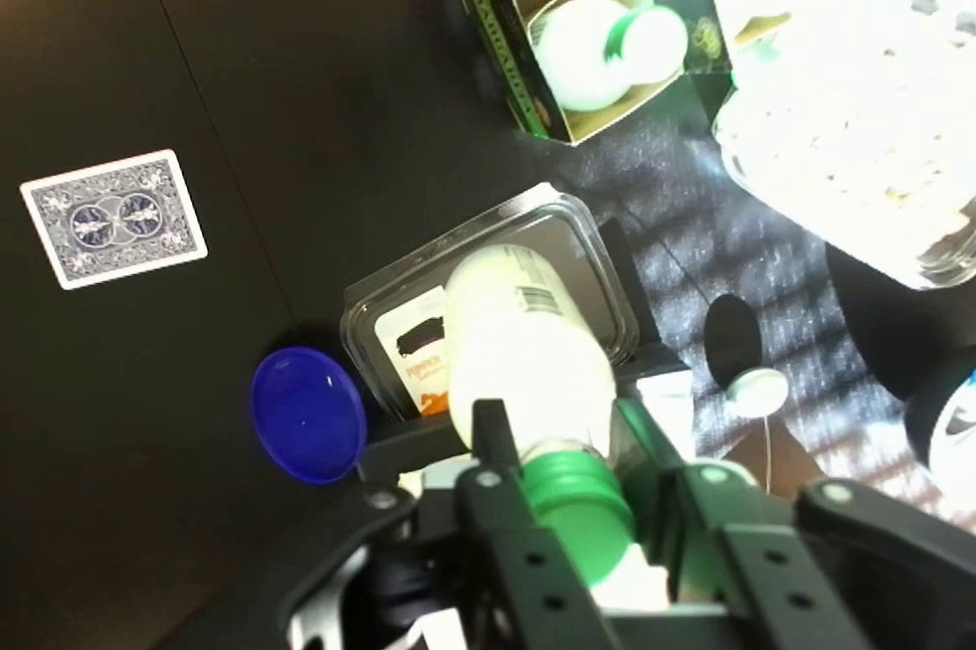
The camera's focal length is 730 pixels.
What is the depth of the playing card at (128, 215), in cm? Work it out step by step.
Physical size ~ 9.0 cm
Edge pixels: (41, 237), (190, 201)
Size in pixels = sqrt((190 - 41)**2 + (237 - 201)**2) = 153 px
Distance = focal length * physical size / size in pixels = 730 * 9.0 / 153 = 42.9 cm
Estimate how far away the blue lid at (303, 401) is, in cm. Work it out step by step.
Physical size ~ 9.5 cm
Edge pixels: (286, 349), (330, 481)
Size in pixels = sqrt((330 - 286)**2 + (481 - 349)**2) = 139 px
Distance = focal length * physical size / size in pixels = 730 * 9.5 / 139 = 49.9 cm
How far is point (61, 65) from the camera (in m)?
0.40
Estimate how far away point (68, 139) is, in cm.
41.0
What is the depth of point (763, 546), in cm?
10.0
